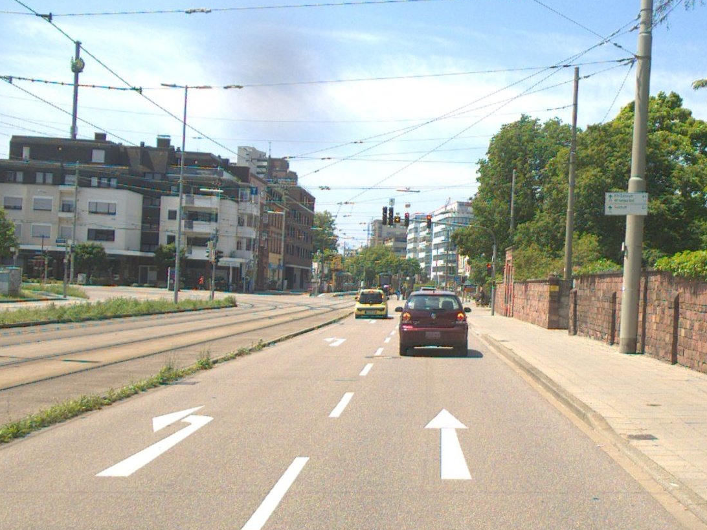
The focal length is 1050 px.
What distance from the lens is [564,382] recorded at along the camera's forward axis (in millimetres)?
15767

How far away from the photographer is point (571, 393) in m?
14.3

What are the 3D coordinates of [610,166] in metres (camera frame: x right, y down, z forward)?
(15.38, -5.64, 61.58)

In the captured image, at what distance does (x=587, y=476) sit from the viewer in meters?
8.54

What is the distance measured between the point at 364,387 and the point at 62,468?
7.46 meters

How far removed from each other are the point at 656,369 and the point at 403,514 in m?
12.4

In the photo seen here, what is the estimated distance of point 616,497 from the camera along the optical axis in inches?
301

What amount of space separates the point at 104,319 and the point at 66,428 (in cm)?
2484

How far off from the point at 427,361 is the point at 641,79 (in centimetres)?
839

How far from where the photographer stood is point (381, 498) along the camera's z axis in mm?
7763

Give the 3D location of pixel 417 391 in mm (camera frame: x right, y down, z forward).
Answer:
(939, 1787, 15406)

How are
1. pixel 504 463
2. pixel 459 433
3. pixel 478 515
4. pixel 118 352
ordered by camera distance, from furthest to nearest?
pixel 118 352, pixel 459 433, pixel 504 463, pixel 478 515

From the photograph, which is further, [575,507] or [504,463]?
[504,463]

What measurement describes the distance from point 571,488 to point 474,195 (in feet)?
236

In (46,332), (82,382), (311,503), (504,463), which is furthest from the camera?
(46,332)

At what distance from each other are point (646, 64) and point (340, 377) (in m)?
11.5

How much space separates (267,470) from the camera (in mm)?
8876

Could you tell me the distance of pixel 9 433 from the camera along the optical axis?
10.5m

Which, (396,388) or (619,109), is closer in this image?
(396,388)

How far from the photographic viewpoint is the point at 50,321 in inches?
1236

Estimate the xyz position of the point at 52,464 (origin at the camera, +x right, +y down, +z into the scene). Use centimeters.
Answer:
(-258, 165, 932)

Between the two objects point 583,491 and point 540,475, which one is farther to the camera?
point 540,475

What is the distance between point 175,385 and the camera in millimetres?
16369
